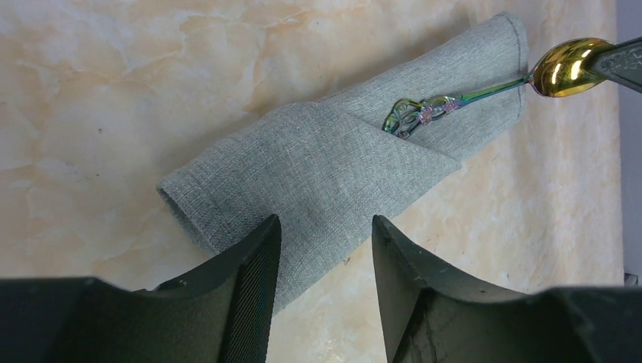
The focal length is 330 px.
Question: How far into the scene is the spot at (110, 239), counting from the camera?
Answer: Looks like 5.2 inches.

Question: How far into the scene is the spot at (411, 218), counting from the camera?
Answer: Looks like 9.4 inches.

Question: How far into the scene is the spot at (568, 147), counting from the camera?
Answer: Looks like 15.7 inches.

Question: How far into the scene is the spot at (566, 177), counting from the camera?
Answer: Looks like 16.0 inches.

